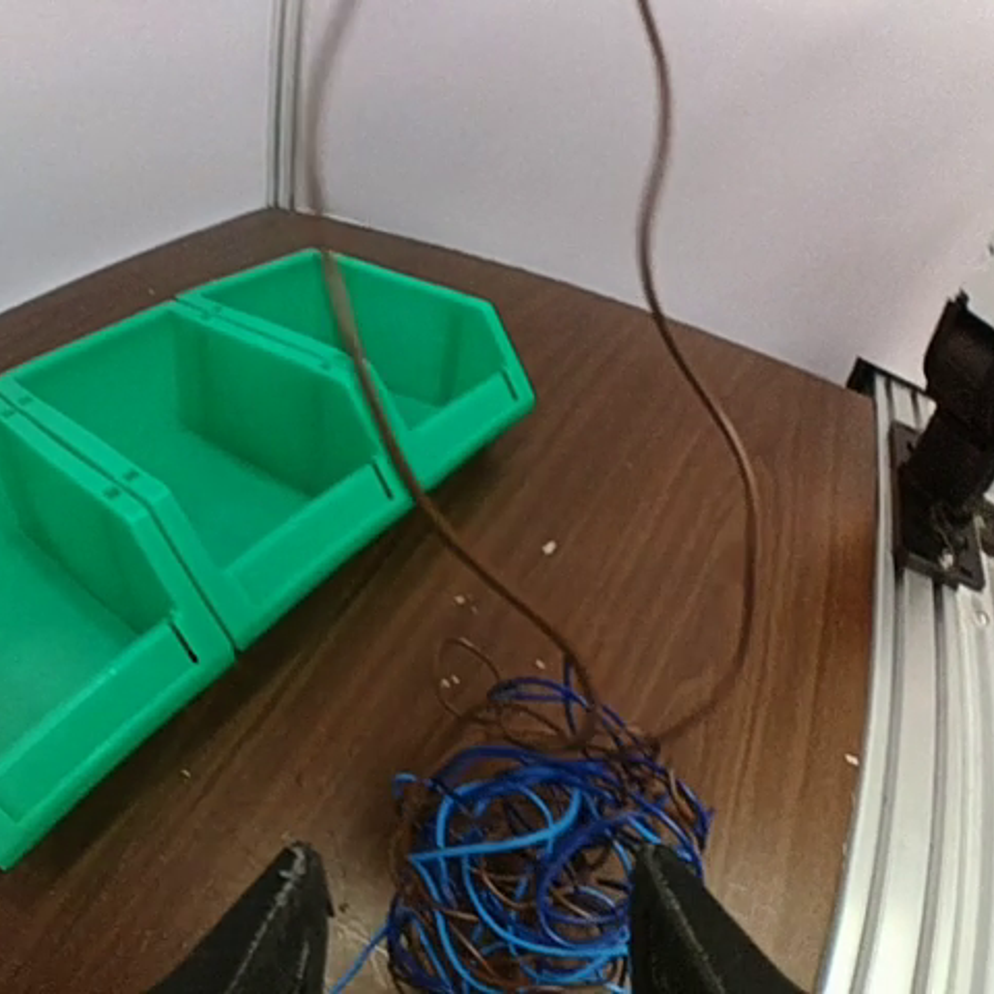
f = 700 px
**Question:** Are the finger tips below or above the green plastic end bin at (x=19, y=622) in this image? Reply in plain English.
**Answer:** In the image, the finger tips are below the green plastic end bin at (x=19, y=622).

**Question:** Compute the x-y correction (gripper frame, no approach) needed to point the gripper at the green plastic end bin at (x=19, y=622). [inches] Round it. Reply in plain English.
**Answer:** Aligning the claw with the green plastic end bin at (x=19, y=622) in the tool frame takes 8 inches left and 3 inches down.

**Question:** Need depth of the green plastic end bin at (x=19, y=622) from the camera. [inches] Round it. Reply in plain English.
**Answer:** The estimated depth of the green plastic end bin at (x=19, y=622) from the camera is 11 inches.

